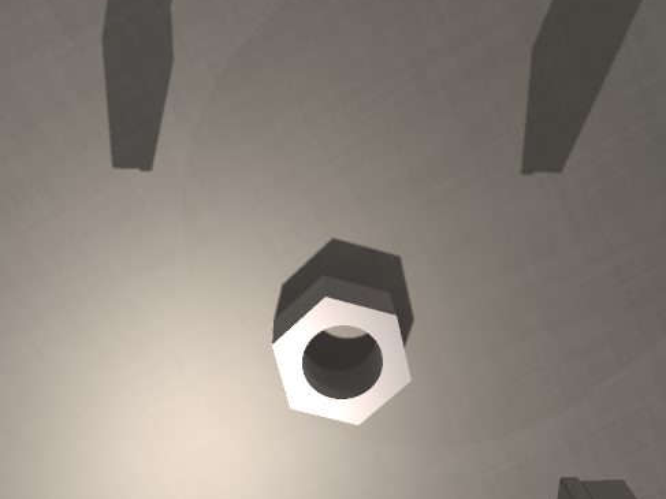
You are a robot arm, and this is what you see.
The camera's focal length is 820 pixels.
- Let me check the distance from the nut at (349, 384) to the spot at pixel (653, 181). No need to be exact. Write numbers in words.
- seventy-six millimetres
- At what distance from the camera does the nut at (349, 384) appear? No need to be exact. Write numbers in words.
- one hundred seventy-three millimetres
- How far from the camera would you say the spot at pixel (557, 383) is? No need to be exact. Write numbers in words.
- one hundred eighty-four millimetres
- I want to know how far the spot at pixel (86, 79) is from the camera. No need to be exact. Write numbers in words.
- one hundred sixty millimetres
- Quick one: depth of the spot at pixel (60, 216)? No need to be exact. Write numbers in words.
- one hundred sixty-seven millimetres
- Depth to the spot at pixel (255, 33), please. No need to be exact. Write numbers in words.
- one hundred fifty-nine millimetres
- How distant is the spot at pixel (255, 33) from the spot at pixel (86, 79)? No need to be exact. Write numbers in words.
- thirty-four millimetres
